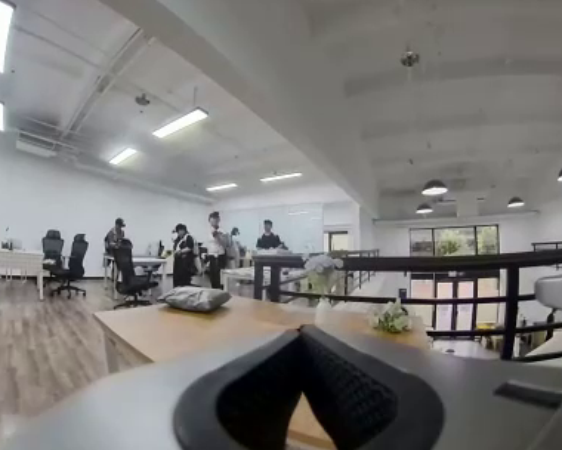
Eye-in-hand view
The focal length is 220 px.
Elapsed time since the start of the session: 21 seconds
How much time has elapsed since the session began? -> 21 seconds
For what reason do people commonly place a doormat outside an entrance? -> A doormat allows people to wipe dirt and moisture from their shoes before they enter.
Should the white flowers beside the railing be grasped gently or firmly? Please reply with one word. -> Gently
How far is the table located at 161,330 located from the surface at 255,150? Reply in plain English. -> Best guess: 5.10m.
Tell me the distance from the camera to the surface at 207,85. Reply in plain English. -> Approximately 2.97m.
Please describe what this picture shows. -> The picture shows a bright, open office with several people standing near desks in the background, a wooden table bearing a grey cushion-like item and flowers in front, and a dark gripper at the bottom edge.
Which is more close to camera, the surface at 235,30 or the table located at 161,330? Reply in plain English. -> The table located at 161,330 is closer.
